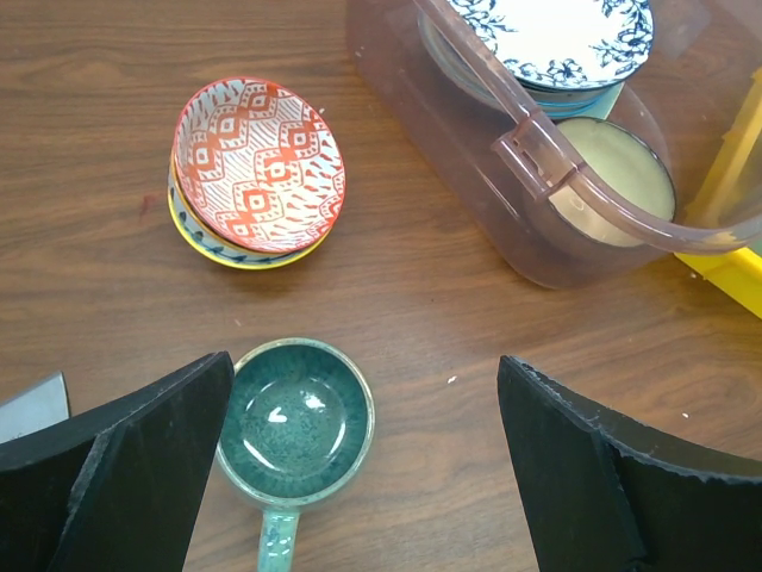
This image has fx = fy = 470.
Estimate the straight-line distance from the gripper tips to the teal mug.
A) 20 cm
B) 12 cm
A
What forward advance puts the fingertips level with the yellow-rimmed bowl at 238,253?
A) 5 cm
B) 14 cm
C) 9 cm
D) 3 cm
B
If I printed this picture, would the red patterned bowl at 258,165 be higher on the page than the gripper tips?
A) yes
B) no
A
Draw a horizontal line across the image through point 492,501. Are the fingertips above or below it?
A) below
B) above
B
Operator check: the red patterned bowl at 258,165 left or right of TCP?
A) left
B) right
A
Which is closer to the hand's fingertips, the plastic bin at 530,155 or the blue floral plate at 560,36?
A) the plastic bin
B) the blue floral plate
A
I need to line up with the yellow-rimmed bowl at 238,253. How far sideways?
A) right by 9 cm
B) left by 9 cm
B
